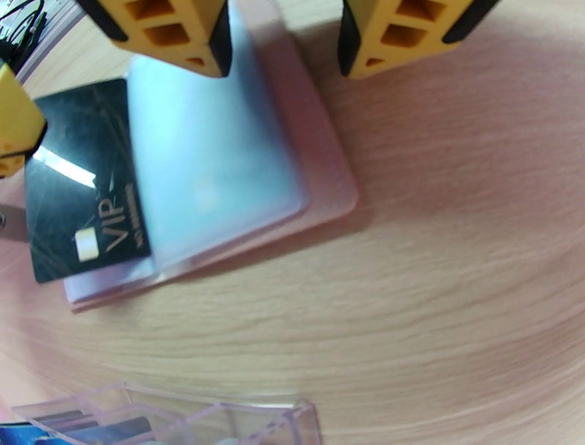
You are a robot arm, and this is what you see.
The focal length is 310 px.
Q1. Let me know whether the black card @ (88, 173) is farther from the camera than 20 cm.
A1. No

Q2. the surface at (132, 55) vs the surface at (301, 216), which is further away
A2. surface at (132, 55)

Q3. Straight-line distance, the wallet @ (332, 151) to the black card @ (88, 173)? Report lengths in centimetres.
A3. 9.5

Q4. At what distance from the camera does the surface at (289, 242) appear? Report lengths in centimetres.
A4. 9.5

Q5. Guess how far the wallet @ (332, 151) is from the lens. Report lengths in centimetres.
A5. 9.3

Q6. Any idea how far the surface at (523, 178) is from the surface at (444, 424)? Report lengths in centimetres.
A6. 8.3

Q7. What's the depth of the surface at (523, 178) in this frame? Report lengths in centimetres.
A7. 7.3

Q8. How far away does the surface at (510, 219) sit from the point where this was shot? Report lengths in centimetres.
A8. 7.4

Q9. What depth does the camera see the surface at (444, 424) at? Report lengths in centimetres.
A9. 7.3

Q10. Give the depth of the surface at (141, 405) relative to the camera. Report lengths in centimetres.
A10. 11.1

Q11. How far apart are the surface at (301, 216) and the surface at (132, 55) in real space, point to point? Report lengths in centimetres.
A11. 12.7

